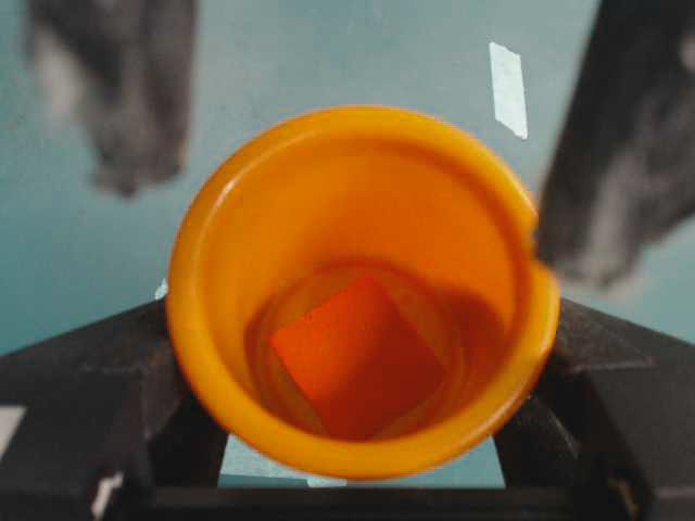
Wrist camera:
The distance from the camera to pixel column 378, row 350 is 128 millimeters.
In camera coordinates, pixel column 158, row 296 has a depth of 220 millimeters.
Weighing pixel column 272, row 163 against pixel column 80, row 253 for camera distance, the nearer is pixel column 272, row 163.
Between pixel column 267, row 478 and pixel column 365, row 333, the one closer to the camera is pixel column 365, row 333.
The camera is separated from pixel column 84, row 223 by 230 millimeters.
